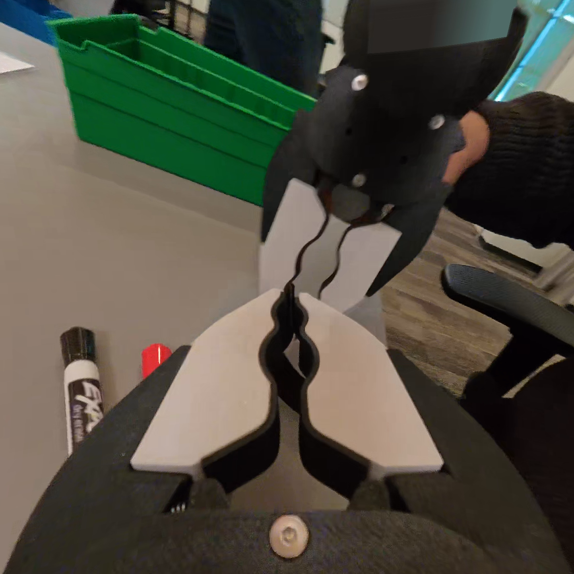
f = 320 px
Q: Judging from the image, how far is the office chair located at column 512, row 308 from the grey table located at column 16, row 267?
A: That's roughly 48.5 cm.
Q: What's the spatial distance between the green bin located at column 169, row 118 and the spot at column 355, row 110?
A: ~27.8 cm
Q: Depth to the office chair located at column 512, row 308, please.
A: 37.4 cm, roughly.
Q: Check which of the grey table located at column 16, row 267 and the green bin located at column 169, row 118 is farther from the camera.
A: It would be the green bin.
Q: Guess how far the spot at column 329, row 132 is from the lens.
A: Approximately 16.8 cm.
Q: How far is the spot at column 466, row 338 from where the picture was taken?
A: It's roughly 172.1 cm from the lens.
Q: Depth of the spot at column 466, row 573 from the viewer?
A: I'd estimate 4.1 cm.
Q: Of the spot at column 355, row 110 and the spot at column 470, row 435, which lies nearer to the camera?
A: the spot at column 470, row 435
